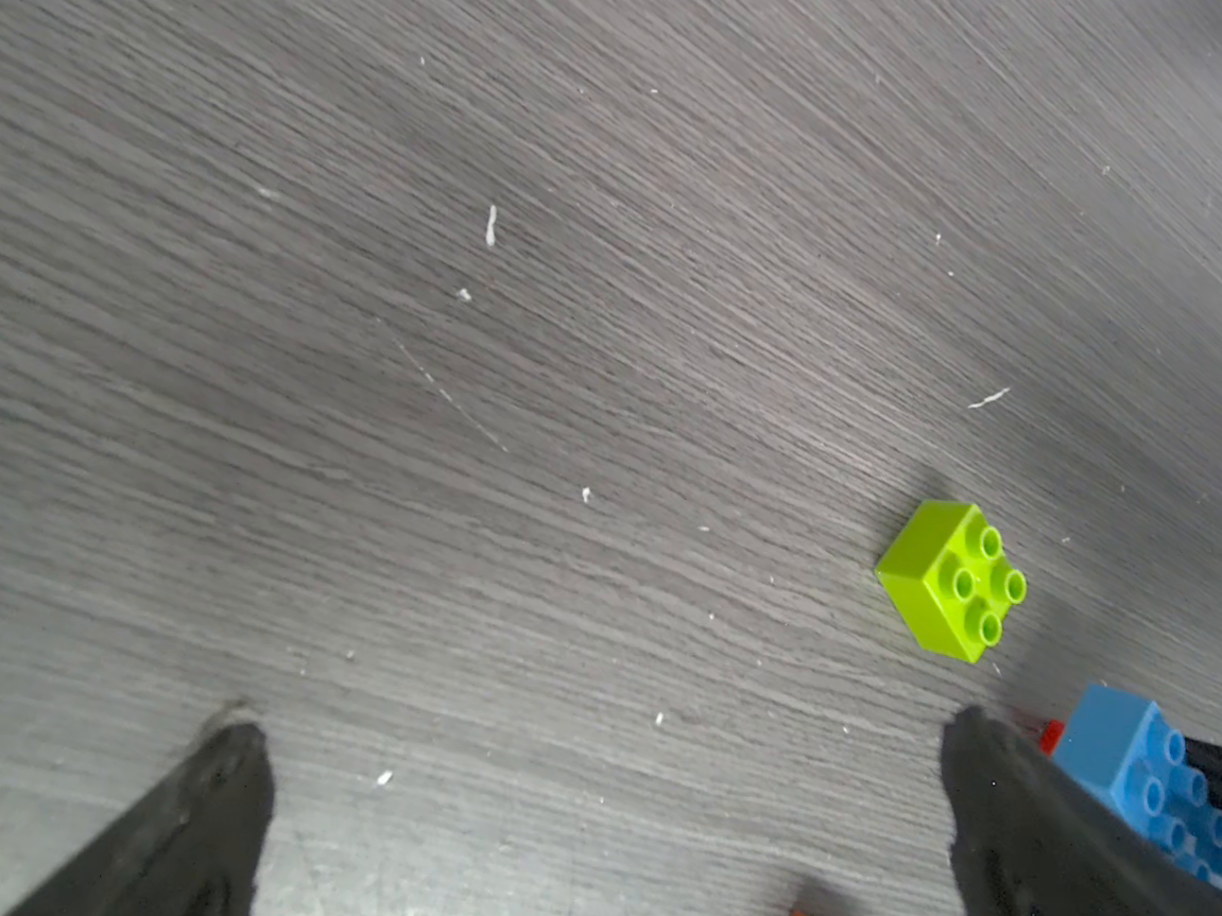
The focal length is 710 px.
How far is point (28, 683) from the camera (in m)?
0.128
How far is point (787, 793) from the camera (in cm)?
19.6
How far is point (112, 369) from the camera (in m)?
0.138
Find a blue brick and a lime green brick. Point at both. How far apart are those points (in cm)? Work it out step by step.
Blue brick: at (1122, 746), depth ≈ 20.2 cm
Lime green brick: at (952, 583), depth ≈ 20.0 cm
Gap in the image plane ≈ 6.6 cm
Depth gap = 20.2 − 20.0 = 0.2 cm
Straight-line distance = √(gap in the image plane² + depth gap²) = √(6.6² + 0.2²) = 6.6 cm
